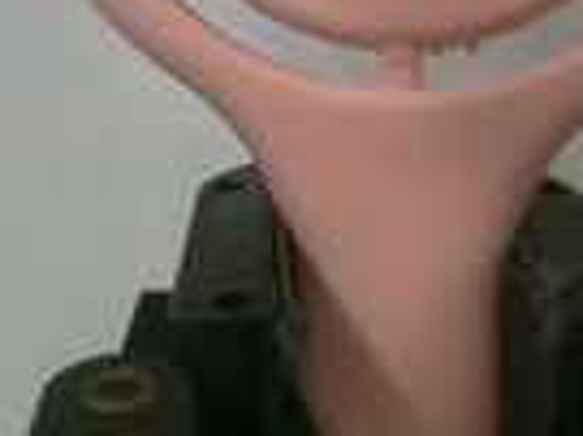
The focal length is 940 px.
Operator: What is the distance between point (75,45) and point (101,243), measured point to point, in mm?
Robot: About 53 millimetres.
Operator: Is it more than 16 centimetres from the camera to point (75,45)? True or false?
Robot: true
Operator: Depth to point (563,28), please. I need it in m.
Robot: Point (563,28) sits about 0.230 metres away.
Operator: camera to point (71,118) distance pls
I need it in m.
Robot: That's 0.221 metres.
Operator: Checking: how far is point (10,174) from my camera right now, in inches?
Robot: I'd say 8.5 inches.
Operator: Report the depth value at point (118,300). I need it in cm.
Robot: Depth: 20.3 centimetres.
